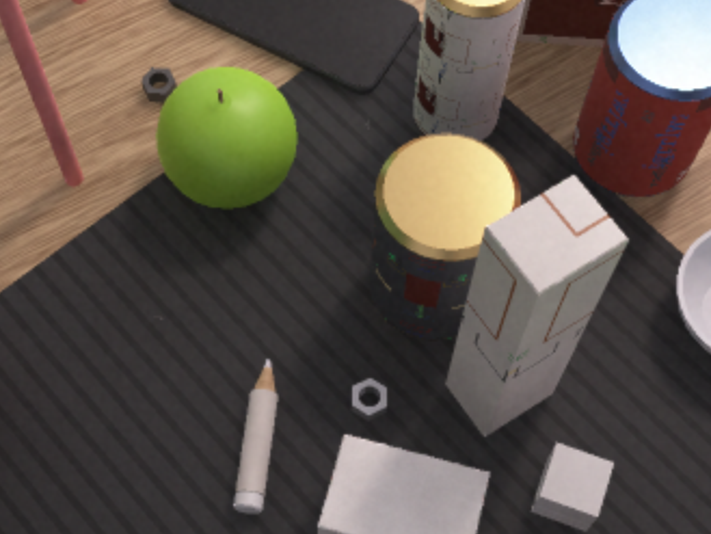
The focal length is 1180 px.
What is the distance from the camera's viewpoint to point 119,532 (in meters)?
0.63

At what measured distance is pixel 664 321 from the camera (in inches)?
27.24

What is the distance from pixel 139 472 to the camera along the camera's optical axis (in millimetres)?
645

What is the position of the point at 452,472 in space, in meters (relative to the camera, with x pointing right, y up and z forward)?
(0.049, -0.104, 0.596)

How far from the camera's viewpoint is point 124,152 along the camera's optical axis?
0.74m

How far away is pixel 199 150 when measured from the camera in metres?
0.66

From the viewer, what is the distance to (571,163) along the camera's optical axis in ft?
2.42

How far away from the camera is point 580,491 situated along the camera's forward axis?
61.3cm

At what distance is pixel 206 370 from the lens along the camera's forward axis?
673 millimetres

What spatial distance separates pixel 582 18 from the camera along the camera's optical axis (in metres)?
0.75
